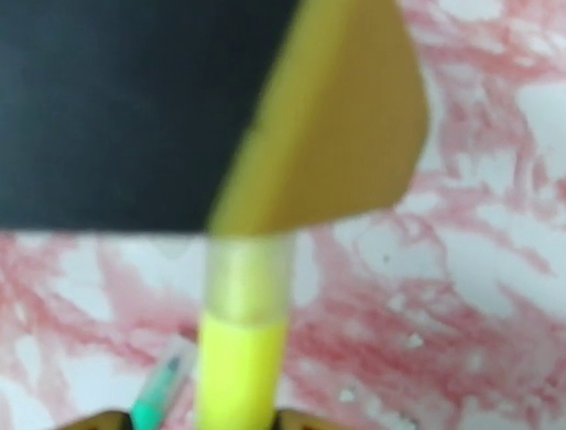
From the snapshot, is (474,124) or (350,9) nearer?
(350,9)

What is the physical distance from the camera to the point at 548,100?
220 mm

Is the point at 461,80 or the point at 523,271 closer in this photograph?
the point at 523,271

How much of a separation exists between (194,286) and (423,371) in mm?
115

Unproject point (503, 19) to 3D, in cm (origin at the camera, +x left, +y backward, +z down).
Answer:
(-14.9, -25.0, -12.3)

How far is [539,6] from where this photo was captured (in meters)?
0.249

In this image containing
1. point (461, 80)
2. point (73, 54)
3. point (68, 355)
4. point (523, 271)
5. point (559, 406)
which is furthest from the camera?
point (461, 80)

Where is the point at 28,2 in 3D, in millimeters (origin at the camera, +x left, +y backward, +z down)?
(22, -33, -19)

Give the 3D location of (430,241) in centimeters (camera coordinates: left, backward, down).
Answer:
(-6.9, -20.4, 1.2)

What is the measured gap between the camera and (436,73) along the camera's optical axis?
0.793 feet

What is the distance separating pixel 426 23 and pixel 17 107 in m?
0.275

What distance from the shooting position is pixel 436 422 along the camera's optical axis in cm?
17.0

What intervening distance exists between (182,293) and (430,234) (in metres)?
0.121

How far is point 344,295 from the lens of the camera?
20.2 centimetres

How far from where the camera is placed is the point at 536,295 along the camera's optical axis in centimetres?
18.2

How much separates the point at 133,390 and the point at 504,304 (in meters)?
0.176

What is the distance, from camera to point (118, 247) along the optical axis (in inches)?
9.22

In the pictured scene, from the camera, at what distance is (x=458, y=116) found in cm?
22.8

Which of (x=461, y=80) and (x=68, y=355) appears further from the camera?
(x=461, y=80)

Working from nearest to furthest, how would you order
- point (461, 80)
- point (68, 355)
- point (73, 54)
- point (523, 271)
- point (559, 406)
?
point (73, 54)
point (559, 406)
point (523, 271)
point (68, 355)
point (461, 80)

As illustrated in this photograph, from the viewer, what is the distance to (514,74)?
231 mm

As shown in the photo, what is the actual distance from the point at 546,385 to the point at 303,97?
0.627 feet

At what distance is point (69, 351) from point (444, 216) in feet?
0.653
